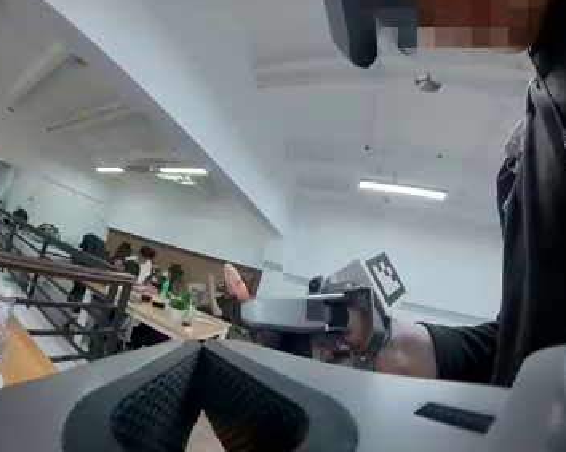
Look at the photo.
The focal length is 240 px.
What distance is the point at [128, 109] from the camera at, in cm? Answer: About 300.0 cm from the camera.
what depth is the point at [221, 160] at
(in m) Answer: 1.906 m from the camera.
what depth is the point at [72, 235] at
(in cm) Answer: It's about 440.8 cm away.
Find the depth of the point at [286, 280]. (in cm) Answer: About 421.1 cm.
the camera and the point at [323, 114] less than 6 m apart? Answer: Yes.
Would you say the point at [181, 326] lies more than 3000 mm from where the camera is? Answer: No.
